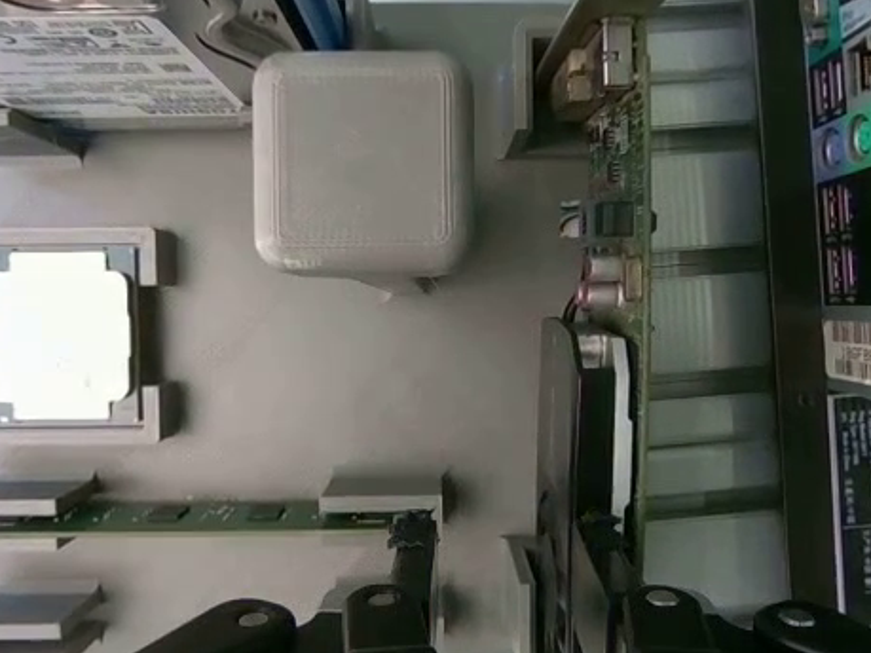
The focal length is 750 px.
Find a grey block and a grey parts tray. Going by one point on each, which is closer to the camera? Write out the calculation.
Grey block: pixel (363, 162), depth ≈ 9.5 cm
Grey parts tray: pixel (298, 409), depth ≈ 23.5 cm
Comparison: 9.5 < 23.5
Answer: grey block
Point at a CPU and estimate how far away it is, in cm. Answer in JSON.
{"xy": [59, 331], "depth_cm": 21.8}
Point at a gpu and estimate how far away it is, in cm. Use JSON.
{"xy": [598, 409], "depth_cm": 16.1}
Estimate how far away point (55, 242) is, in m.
0.221
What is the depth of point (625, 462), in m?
0.162
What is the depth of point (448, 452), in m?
0.237
